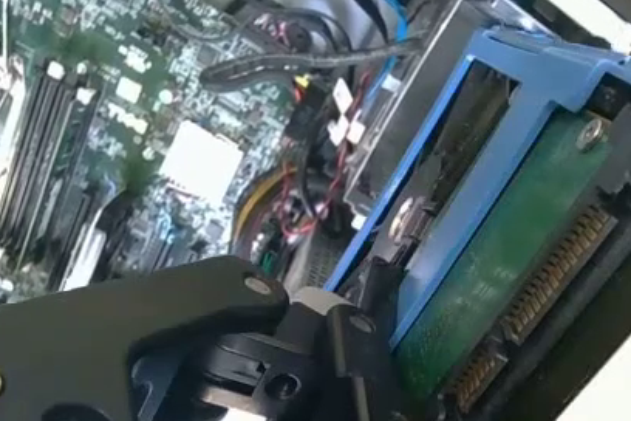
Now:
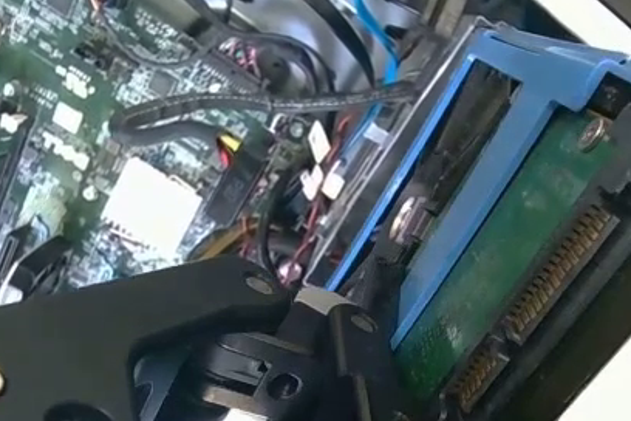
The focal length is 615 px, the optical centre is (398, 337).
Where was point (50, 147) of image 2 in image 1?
[114, 116]
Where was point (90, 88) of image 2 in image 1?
[147, 64]
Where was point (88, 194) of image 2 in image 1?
[147, 154]
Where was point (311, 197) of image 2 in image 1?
[338, 143]
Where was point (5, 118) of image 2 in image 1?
[81, 91]
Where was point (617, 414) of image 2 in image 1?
hidden
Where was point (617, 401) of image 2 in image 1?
hidden
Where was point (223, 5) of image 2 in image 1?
out of view
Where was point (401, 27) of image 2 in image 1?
out of view
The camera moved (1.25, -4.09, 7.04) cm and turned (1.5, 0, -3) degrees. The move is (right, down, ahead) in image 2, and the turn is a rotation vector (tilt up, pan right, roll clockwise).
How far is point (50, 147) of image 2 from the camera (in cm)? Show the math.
Match in image 1: (114, 116)
Lens distortion: small
Without the rotation = (114, 116) rotated by (-1.5, 0, 3) degrees = (128, 120)
Disparity in x = 128 − 50 = 78 px
Pixels from centre = 128 − 398 = -270 px
Depth = (focal length × move right − pixels from centre × move ahead) ÷ disparity = (615 × 1.25 − (-270) × 7.04) ÷ 78 = (768.75 − (-1900.8)) ÷ 78 = 2669.55 ÷ 78 = 34.2 cm
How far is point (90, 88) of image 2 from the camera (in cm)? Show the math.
Match in image 1: (147, 64)
Lens distortion: small
Without the rotation = (147, 64) rotated by (-1.5, 0, 3) degrees = (164, 71)
Disparity in x = 164 − 90 = 74 px
Pixels from centre = 164 − 398 = -234 px
Depth = (focal length × move right − pixels from centre × move ahead) ÷ disparity = (615 × 1.25 − (-234) × 7.04) ÷ 74 = (768.75 − (-1647.36)) ÷ 74 = 2416.11 ÷ 74 = 32.7 cm
